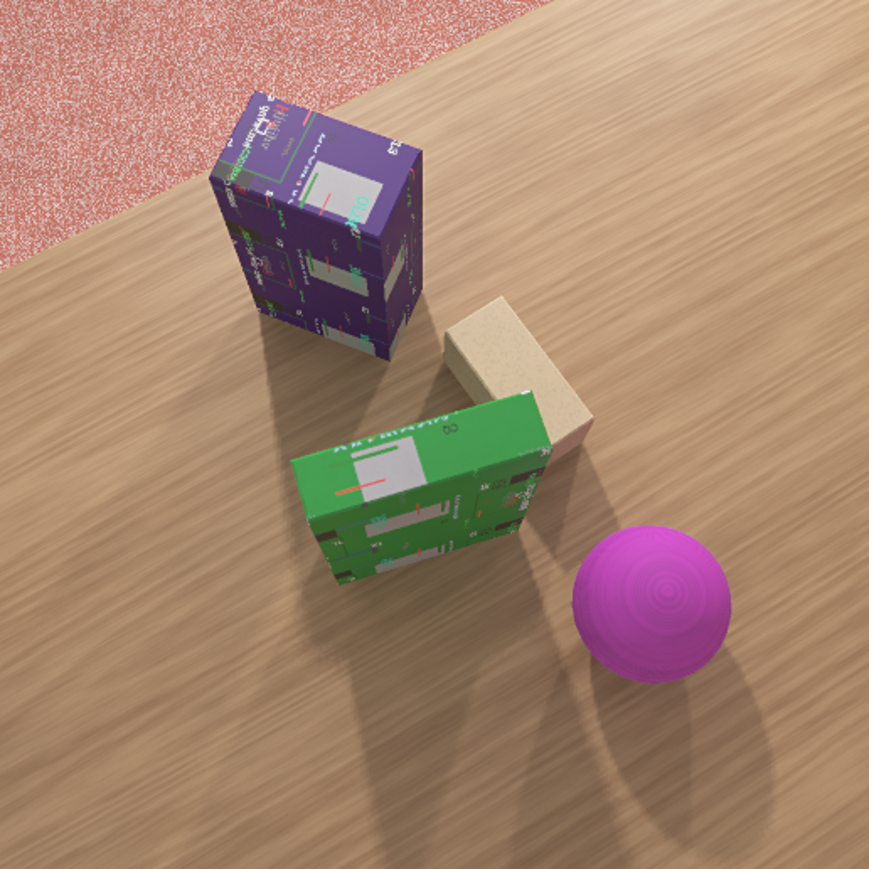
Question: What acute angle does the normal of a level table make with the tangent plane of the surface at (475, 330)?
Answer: about 90°

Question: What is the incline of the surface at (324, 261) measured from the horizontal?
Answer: about 90°

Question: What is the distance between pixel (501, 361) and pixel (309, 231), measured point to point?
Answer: about 0.097 meters

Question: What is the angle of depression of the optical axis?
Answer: about 73°

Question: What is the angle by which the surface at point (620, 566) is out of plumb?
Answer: about 51°

